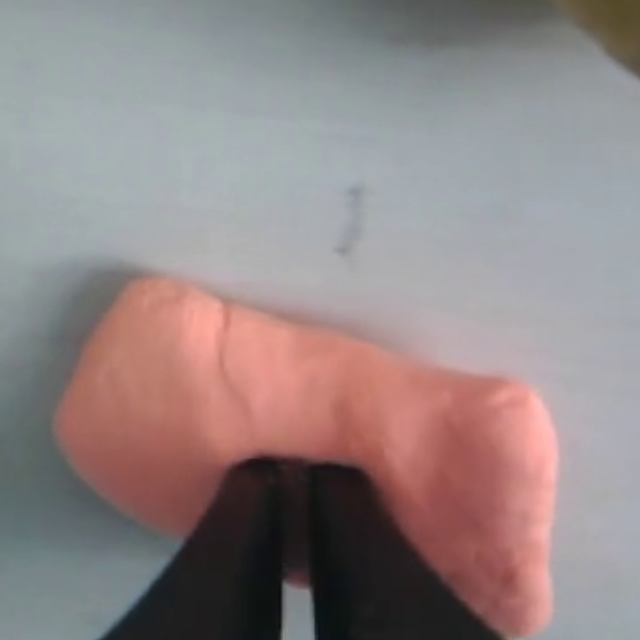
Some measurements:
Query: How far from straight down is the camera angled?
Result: 20°
